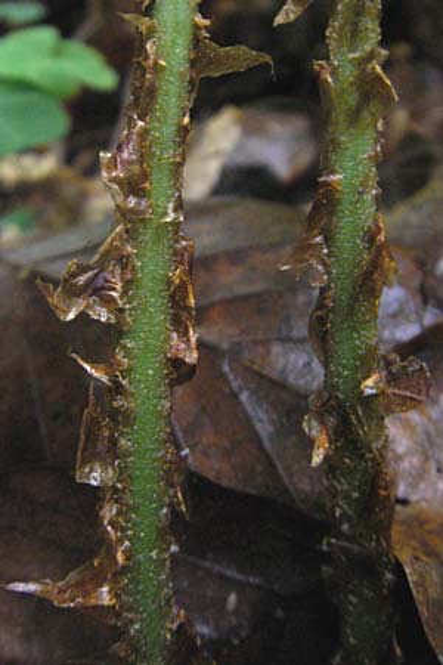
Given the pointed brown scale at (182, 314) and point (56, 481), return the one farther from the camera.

It's point (56, 481).

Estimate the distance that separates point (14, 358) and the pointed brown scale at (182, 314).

The distance is about 0.048 m.

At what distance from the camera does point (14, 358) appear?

I'd estimate 0.185 m.

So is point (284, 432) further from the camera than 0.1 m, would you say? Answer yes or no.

Yes.

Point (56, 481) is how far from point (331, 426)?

That's roughly 0.041 m.

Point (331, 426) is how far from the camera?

0.151 m, roughly.

